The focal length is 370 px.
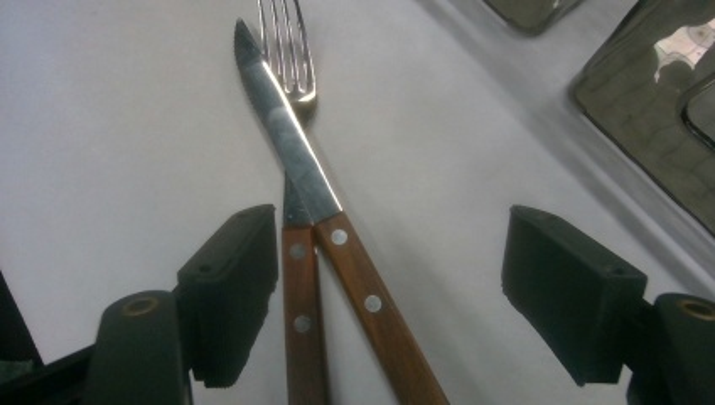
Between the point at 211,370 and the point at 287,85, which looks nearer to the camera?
the point at 211,370

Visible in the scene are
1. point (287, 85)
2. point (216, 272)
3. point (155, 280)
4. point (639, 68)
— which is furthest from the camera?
point (287, 85)

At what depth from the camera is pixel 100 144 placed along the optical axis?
6.58 inches

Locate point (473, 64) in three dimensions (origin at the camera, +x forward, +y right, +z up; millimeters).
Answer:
(172, 54, 65)

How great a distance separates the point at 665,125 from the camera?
0.13 metres

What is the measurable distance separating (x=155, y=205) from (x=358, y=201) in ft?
0.29

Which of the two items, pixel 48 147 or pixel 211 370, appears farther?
pixel 48 147

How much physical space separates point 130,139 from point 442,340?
0.530 ft

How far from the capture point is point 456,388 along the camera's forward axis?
0.14 meters

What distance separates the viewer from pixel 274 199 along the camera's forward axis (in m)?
0.16

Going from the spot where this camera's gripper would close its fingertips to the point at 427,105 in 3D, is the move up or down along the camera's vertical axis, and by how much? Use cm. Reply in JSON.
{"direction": "up", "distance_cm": 5.1}

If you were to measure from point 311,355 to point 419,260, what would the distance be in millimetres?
55

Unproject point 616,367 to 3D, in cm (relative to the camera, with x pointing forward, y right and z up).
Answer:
(7.0, 5.0, -3.2)

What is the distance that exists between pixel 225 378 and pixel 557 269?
71 millimetres

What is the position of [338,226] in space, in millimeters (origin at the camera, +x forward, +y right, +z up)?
(142, -7, -9)

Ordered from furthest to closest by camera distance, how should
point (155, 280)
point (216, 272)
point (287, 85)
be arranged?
1. point (287, 85)
2. point (155, 280)
3. point (216, 272)

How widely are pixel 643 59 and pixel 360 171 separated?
0.11m

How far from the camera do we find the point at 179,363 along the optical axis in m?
0.05

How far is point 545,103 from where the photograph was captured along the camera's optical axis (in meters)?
0.17

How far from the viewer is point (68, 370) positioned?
5.7cm

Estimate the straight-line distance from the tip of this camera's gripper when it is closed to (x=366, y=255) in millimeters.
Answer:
30

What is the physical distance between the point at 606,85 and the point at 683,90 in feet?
0.09

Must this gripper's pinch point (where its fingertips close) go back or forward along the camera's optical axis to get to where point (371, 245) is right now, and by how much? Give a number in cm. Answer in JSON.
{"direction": "forward", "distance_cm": 3.9}

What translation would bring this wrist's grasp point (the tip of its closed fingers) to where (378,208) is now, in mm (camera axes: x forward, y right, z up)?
(43, 0, 4)

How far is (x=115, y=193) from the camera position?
0.16 meters

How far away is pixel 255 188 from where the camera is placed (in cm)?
15.9

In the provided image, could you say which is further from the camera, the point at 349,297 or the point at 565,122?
the point at 565,122
